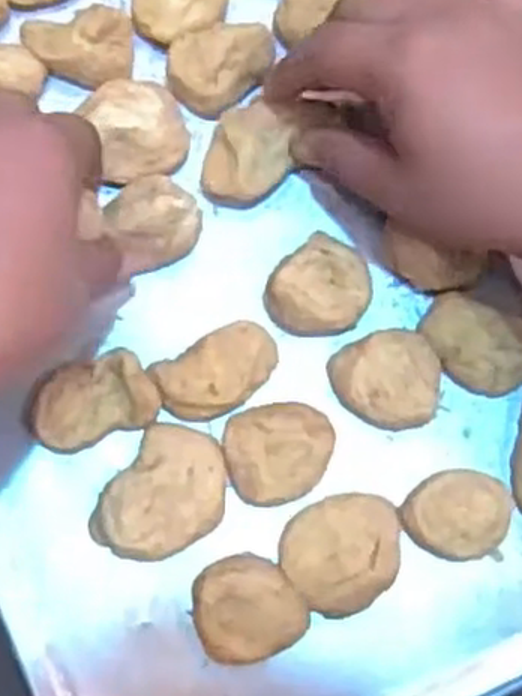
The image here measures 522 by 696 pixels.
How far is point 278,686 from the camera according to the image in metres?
0.372

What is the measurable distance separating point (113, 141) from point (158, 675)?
202 mm

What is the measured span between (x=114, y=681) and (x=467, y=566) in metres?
0.139

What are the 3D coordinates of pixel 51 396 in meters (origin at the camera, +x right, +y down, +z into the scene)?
(-0.078, 0.018, 0.377)

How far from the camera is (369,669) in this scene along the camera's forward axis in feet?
1.238

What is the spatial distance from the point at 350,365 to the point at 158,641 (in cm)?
12.6

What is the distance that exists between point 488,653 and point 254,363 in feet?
0.453

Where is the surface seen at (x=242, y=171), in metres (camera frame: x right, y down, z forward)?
(-0.008, -0.070, 0.401)

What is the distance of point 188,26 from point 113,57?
0.110 ft

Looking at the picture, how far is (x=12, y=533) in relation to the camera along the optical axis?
379 mm

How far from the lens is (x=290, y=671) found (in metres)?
0.374

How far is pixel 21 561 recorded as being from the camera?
37.7 cm

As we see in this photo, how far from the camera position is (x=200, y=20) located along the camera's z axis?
0.408 metres

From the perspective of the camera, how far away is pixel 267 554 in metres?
0.385

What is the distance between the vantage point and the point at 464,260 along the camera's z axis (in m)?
0.402

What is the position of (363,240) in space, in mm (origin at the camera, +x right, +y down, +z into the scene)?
(42, -44, 417)

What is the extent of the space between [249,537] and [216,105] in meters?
0.172

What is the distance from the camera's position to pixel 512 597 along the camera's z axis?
38.7 cm
